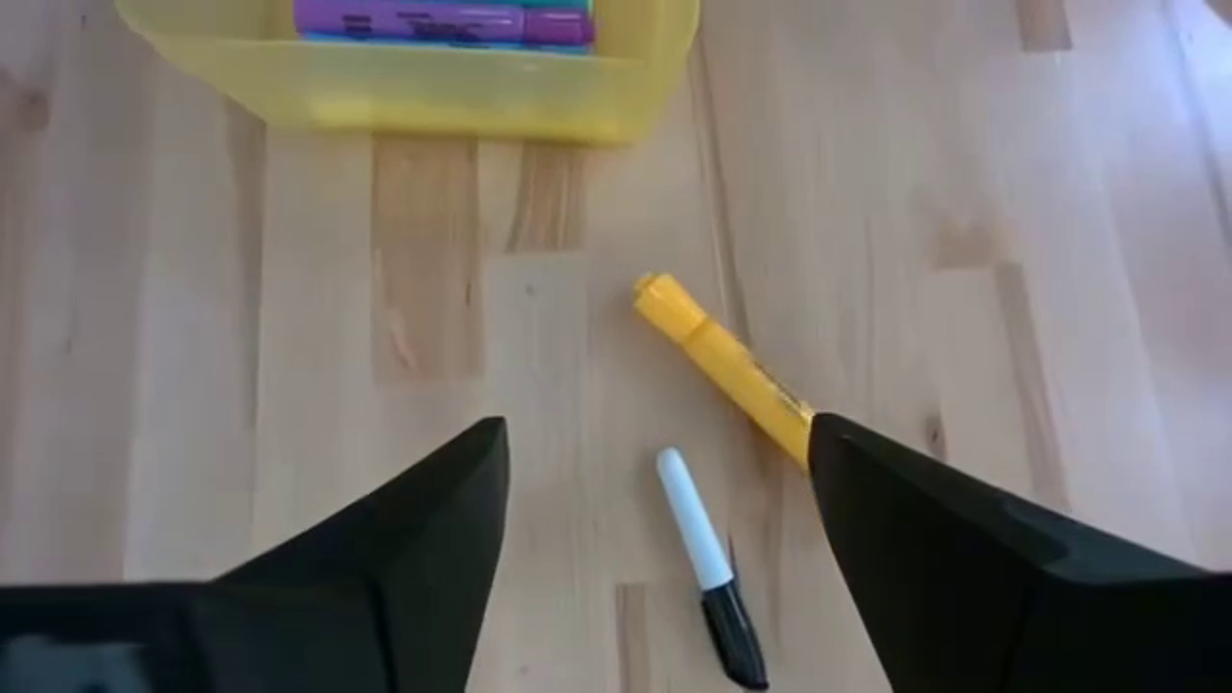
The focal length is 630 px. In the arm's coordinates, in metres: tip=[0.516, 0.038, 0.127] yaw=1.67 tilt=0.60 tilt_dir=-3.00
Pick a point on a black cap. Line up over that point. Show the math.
Black cap: pixel (732, 632)
Where the gripper would land: (651, 473)
Offset right in the picture ≈ 0.027 m
Offset up in the picture ≈ -0.053 m
Picture right, in the arm's axes = (cos(yaw), sin(yaw)) = (cos(1.67), sin(1.67)) = (-0.099, 0.995)
Picture up, in the arm's axes = (-sin(yaw), cos(yaw)) = (-0.995, -0.099)
Move = offset right * picture right + offset up * picture up = 0.027 * (-0.099, 0.995) + (-0.053) * (-0.995, -0.099) = (0.050, 0.032) m
Goal = tip + move = (0.516, 0.038) + (0.050, 0.032) = (0.566, 0.070) m
Distance to move = sqrt(0.050^2 + 0.032^2) = 0.059 m
Lined up already (within 0.02 m)? 0.059 >= 0.02, so no
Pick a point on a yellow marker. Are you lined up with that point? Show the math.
Yellow marker: pixel (726, 366)
Where the gripper would land: (651, 473)
Offset right in the picture ≈ 0.028 m
Offset up in the picture ≈ 0.039 m
Picture right, in the arm's axes = (cos(yaw), sin(yaw)) = (cos(1.67), sin(1.67)) = (-0.099, 0.995)
Picture up, in the arm's axes = (-sin(yaw), cos(yaw)) = (-0.995, -0.099)
Move = offset right * picture right + offset up * picture up = 0.028 * (-0.099, 0.995) + 0.039 * (-0.995, -0.099) = (-0.042, 0.024) m
Goal = tip + move = (0.516, 0.038) + (-0.042, 0.024) = (0.474, 0.062) m
Distance to move = sqrt((-0.042)^2 + 0.024^2) = 0.048 m
Lined up (within 0.02 m)? 0.048 >= 0.02, so no
